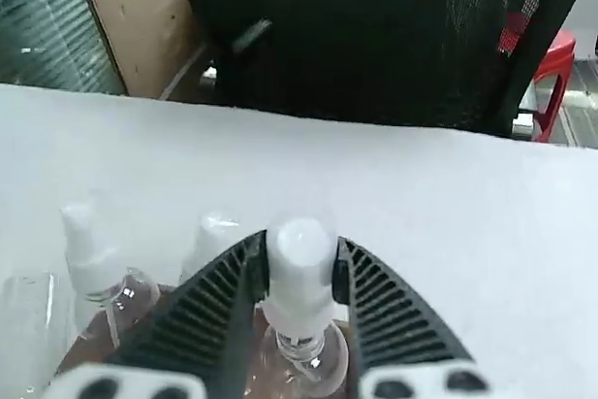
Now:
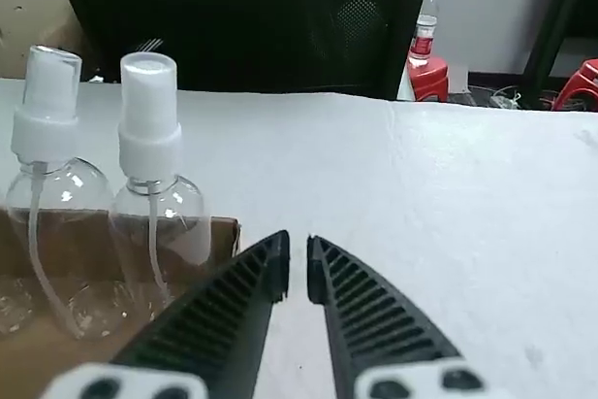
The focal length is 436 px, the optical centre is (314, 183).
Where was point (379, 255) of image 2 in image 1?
[491, 341]
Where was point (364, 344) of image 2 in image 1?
on the gripper
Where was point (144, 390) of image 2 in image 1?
on the gripper
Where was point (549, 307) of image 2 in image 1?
out of view
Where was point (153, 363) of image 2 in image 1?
on the gripper
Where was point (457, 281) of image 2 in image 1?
[573, 381]
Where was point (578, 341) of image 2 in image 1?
out of view
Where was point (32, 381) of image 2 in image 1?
out of view
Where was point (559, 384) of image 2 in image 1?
out of view
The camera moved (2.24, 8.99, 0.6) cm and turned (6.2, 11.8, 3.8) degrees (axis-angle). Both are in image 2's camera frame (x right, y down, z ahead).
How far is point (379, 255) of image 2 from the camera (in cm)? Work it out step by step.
In image 1: (491, 341)
Lens distortion: small
Corrected for the turn = (491, 341) rotated by (-6.2, -11.8, -3.8) degrees = (410, 376)
Parallax in y = 376 − 255 = 121 px
Pixels from centre = 376 − 183 = 193 px
Depth = (focal length × move down − pixels from centre × move ahead) / parallax = (436 × 8.99 − 193 × 0.6) / 121 = (3919.64 − 115.8) / 121 = 3803.84 / 121 = 31.4 cm
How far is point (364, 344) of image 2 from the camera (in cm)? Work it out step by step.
In image 1: it moves with the camera, so can't triangulate
Depth ≈ 9.1 cm
